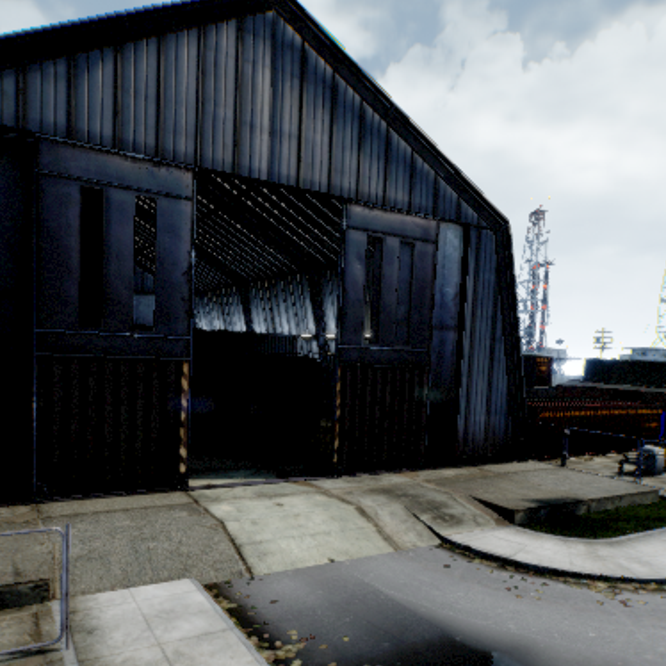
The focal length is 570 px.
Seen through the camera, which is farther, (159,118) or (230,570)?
(159,118)

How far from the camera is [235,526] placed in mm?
15113

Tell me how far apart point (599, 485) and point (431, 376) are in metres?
7.94

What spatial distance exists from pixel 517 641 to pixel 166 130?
1722cm

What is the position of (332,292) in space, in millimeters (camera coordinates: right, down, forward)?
(-79, -2530, 39812)

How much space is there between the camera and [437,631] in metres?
10.9

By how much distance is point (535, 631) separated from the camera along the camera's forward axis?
11.1 m

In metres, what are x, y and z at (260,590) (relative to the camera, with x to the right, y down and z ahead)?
(-1.66, 5.93, 12.43)

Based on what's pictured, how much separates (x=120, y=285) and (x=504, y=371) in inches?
683

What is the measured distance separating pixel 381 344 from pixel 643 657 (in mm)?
14324

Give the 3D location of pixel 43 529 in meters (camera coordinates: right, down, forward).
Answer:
(-4.80, 3.29, 9.08)

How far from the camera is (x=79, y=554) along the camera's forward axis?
12.7m

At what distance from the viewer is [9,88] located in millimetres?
16540

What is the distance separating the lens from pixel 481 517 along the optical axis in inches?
714

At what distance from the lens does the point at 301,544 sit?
14921 millimetres

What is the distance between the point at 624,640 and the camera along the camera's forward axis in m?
10.9

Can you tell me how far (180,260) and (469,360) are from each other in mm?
13355

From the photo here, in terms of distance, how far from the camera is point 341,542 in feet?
50.4

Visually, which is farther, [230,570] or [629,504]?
[629,504]

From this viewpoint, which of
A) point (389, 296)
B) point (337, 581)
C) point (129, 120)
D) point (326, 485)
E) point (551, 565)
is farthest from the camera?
point (389, 296)

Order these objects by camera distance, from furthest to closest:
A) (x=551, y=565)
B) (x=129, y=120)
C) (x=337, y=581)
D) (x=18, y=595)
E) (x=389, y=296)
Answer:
(x=389, y=296) > (x=129, y=120) > (x=551, y=565) > (x=337, y=581) > (x=18, y=595)

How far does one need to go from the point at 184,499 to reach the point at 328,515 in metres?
4.61
